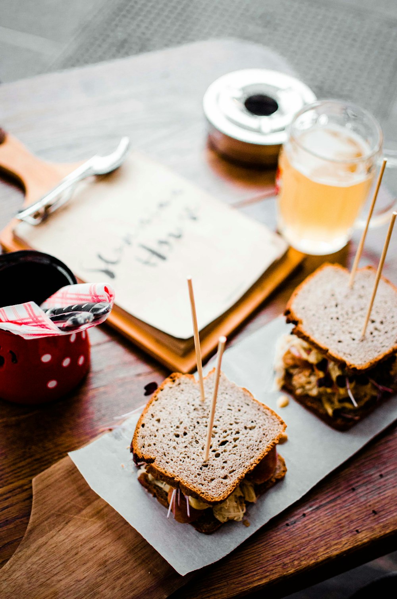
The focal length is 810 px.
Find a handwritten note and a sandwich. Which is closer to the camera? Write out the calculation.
Handwritten note: at (158, 244), depth ~ 71.4 cm
Sandwich: at (185, 450), depth ~ 58.5 cm
Comparison: 58.5 < 71.4
Answer: sandwich
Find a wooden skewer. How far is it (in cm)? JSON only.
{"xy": [366, 227], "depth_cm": 62.0}
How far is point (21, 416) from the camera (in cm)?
61.6
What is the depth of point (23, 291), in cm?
60.0
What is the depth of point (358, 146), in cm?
69.9
